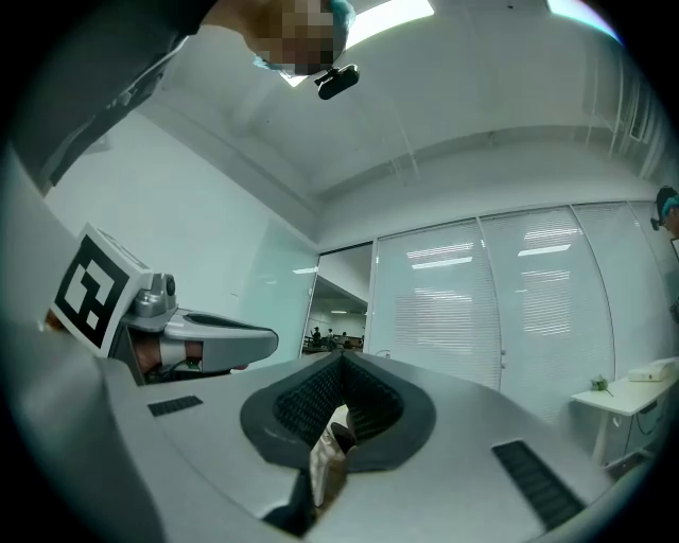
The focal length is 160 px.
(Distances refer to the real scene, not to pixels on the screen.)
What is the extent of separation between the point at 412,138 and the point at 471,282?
1.75m

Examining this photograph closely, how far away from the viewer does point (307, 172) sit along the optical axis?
229.5 centimetres

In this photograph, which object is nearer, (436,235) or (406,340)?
(406,340)

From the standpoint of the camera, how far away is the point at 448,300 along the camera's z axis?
113.6 cm

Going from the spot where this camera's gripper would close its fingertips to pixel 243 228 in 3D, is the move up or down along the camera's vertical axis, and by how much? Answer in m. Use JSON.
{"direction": "up", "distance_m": 0.511}

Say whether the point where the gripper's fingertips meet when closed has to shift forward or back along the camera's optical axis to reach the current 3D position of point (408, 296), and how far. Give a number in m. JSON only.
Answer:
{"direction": "forward", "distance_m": 1.251}

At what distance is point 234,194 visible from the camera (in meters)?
1.46

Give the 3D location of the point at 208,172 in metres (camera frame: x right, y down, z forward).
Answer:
(-1.371, -1.025, 1.223)

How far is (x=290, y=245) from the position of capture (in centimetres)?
198.2

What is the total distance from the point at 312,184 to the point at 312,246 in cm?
110.2

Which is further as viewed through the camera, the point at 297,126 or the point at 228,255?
the point at 297,126

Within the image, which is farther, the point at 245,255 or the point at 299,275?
the point at 299,275

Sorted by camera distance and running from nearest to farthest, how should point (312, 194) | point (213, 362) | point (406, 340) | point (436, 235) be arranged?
point (213, 362)
point (406, 340)
point (436, 235)
point (312, 194)

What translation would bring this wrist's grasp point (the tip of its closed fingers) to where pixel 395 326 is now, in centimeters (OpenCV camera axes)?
(47.9, 42.6, 121.8)

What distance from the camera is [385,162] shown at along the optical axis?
1.90 m

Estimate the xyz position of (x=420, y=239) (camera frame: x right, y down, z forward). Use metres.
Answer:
(0.798, -0.323, 1.501)

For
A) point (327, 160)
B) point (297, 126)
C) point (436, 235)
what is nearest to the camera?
point (436, 235)

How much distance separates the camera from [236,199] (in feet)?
4.83

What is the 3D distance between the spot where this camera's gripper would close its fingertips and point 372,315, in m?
1.48

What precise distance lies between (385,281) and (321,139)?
6.546 feet

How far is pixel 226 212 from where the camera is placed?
139.5cm

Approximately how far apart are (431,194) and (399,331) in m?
1.53

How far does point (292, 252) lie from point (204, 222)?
41.69 inches

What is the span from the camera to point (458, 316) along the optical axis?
3.407 feet

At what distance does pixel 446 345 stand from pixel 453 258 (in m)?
0.73

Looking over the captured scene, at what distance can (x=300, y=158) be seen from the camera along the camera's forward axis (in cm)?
207.9

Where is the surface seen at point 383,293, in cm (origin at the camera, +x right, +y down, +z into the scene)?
(41.3, 21.4, 152.8)
